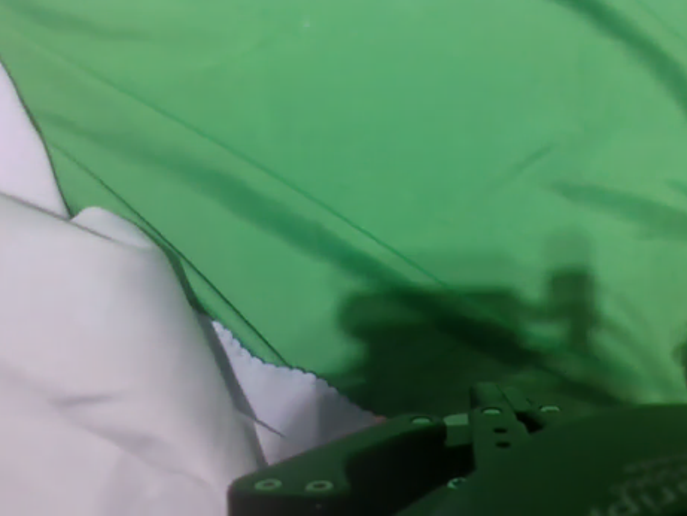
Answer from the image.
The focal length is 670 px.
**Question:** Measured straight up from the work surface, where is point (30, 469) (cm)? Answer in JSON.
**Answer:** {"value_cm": 3.8}

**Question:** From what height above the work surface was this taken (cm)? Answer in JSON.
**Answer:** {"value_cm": 36.5}

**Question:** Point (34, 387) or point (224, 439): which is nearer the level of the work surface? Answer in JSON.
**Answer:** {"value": "point (224, 439)"}

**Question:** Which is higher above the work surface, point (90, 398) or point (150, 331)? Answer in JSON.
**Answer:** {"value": "point (90, 398)"}

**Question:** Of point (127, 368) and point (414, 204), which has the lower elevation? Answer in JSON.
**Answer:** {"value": "point (414, 204)"}

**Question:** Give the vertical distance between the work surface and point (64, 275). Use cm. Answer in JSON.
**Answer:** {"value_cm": 8.4}

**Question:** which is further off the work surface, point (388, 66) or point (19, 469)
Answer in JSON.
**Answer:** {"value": "point (19, 469)"}

